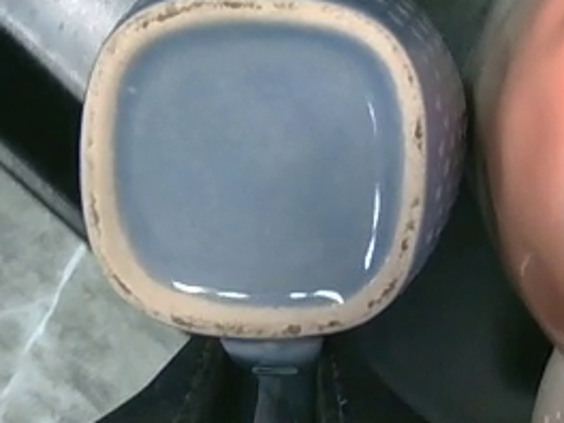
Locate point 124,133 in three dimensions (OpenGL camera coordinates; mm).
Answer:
(-19, 9, -102)

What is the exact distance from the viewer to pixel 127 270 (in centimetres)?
10.5

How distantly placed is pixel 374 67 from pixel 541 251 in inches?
1.27

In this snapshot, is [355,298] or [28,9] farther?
[28,9]

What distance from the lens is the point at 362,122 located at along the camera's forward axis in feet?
0.324

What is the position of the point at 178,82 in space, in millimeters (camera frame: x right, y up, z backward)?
(-12, 15, -100)

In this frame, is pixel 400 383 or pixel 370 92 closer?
pixel 370 92

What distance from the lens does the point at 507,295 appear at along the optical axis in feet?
0.638

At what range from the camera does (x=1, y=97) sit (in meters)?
0.187

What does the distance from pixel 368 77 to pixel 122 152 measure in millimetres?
31

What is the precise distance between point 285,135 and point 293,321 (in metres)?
0.023

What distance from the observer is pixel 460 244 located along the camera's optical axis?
19.3cm

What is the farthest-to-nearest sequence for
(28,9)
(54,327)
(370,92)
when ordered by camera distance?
(54,327) → (28,9) → (370,92)

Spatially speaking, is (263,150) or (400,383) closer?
(263,150)

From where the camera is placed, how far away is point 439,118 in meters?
0.107

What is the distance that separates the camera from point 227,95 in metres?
0.100

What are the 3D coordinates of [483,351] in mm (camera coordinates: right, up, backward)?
(48, -33, -198)

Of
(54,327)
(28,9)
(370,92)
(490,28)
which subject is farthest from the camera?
(54,327)

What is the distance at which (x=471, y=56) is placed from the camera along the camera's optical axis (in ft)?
0.584

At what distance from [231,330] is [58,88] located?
10.9 cm

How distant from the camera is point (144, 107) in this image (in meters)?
0.101

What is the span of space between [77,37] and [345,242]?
116 mm
